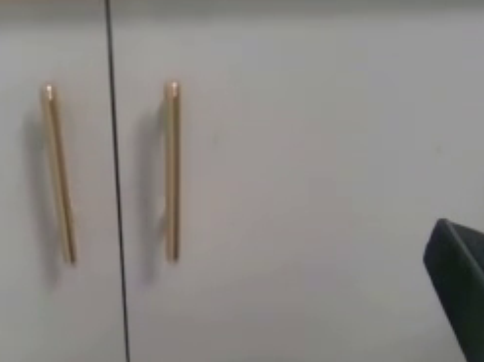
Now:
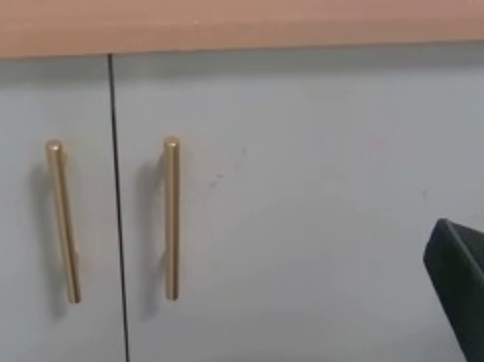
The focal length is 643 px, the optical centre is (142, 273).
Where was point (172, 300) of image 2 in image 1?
[172, 268]
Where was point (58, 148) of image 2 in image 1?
[51, 90]
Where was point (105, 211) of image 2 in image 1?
[102, 165]
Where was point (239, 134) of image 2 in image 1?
[244, 80]
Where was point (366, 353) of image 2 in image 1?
[375, 324]
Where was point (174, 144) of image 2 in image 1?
[175, 93]
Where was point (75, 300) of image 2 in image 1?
[71, 263]
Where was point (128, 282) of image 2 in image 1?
[127, 244]
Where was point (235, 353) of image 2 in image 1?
[238, 323]
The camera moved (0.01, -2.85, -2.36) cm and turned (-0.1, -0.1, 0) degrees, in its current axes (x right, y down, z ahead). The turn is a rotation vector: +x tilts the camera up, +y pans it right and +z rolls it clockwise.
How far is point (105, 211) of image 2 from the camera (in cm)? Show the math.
In image 1: (102, 165)
Lens distortion: small
With the camera's turn undone = (102, 165) rotated by (0.1, 0.1, 0) degrees = (103, 164)
Shift in y = 164 - 211 = -47 px
Pixels from centre = 164 - 273 = -109 px
Depth = (focal length * move down - pixels from centre * move ahead) / shift = (643 * (-2.85) - (-109) * (-2.36)) / (-47) = (-1832.55 - 257.24) / (-47) = -2089.79 / (-47) = 44.5 cm
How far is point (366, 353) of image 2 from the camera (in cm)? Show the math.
In image 1: (375, 324)
Lens distortion: small
With the camera's turn undone = (375, 324) rotated by (0.1, 0.1, 0) degrees = (376, 323)
Shift in y = 323 - 353 = -30 px
Pixels from centre = 323 - 273 = 50 px
Depth = (focal length * move down - pixels from centre * move ahead) / shift = (643 * (-2.85) - 50 * (-2.36)) / (-30) = (-1832.55 - (-118)) / (-30) = -1714.55 / (-30) = 57.2 cm
